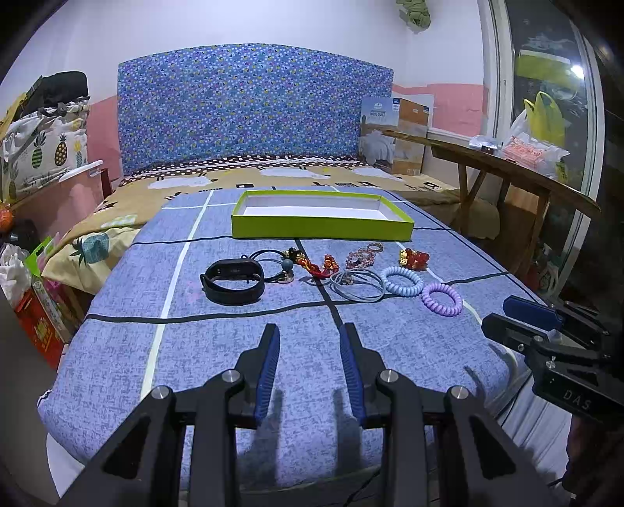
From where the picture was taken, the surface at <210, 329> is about 18.4 cm away.
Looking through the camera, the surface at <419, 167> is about 143.0 cm away.
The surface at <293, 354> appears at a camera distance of 17.0 cm.
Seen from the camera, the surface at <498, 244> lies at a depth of 103.6 cm.
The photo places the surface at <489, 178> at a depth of 102.0 cm.
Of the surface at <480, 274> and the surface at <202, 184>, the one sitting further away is the surface at <202, 184>.
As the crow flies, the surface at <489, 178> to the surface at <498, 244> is 38.1 cm.
